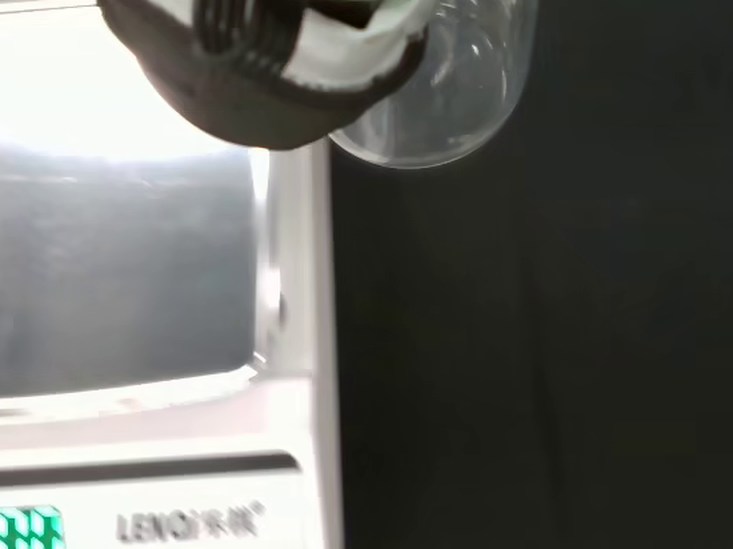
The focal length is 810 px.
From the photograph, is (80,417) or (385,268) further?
(385,268)

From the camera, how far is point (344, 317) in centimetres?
32.5

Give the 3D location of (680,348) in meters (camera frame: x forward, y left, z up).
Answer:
(0.311, -0.118, -0.028)

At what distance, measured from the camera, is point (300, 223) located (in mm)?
274

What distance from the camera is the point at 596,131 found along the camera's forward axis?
1.114 ft

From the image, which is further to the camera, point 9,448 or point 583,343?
point 583,343

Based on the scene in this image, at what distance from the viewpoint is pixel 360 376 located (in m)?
0.316

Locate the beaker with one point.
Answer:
[461,63]

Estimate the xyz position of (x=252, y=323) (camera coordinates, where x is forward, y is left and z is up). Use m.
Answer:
(0.253, 0.035, -0.015)

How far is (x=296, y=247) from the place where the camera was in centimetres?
26.9

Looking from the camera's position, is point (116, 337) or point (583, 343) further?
point (583, 343)

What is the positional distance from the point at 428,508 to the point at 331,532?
0.051m

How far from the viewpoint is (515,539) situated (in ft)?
0.970

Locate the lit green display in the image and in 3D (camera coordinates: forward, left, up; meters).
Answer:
[28, 535], at (0.259, 0.106, -0.082)

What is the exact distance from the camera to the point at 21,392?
0.250 m

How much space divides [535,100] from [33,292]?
0.212 m

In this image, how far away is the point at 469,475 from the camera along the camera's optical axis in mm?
303

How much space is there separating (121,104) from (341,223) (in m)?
0.098

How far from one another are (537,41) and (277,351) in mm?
191
